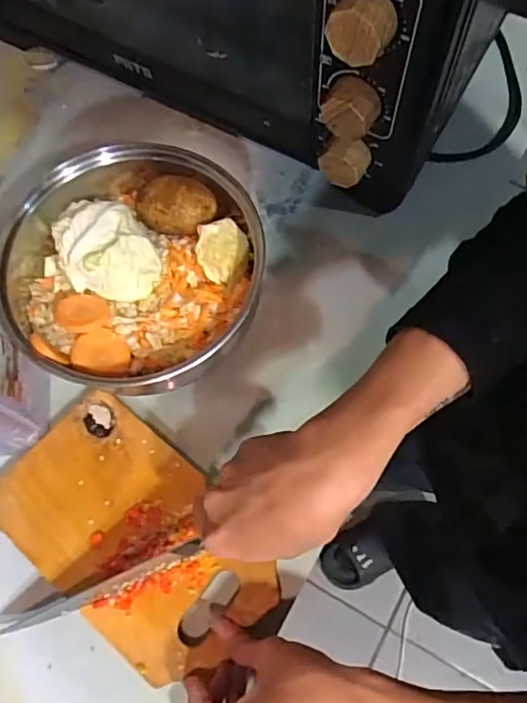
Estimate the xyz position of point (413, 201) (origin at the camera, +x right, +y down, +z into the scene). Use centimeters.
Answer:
(14.3, -14.3, 53.8)

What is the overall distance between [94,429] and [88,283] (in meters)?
0.12

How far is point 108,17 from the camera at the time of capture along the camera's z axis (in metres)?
0.53

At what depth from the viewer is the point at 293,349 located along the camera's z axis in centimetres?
51.1

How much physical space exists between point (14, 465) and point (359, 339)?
304 mm

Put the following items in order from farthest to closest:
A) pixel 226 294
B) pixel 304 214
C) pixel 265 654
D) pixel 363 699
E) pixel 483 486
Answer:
1. pixel 304 214
2. pixel 226 294
3. pixel 483 486
4. pixel 265 654
5. pixel 363 699

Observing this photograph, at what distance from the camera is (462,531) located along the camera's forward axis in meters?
0.48

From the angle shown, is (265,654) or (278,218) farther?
(278,218)

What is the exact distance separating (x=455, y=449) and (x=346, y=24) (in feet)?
1.02

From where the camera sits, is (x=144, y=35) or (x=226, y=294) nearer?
(x=226, y=294)

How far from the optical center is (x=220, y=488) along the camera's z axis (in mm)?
358

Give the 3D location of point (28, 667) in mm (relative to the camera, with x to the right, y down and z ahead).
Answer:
(-173, 233, 434)

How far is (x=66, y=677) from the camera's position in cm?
43.2

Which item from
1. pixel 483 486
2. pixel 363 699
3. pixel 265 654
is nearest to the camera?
pixel 363 699

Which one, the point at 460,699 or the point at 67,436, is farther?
the point at 67,436

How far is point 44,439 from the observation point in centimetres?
47.2

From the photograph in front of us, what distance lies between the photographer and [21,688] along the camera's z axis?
1.411 feet

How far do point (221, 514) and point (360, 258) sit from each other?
287mm

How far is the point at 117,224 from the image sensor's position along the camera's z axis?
0.45m

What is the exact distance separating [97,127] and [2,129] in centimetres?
9.5

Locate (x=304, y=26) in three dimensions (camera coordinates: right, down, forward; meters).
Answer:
(0.040, -0.309, 0.542)

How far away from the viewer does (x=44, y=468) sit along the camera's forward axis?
464 mm

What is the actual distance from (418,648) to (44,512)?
3.218 ft
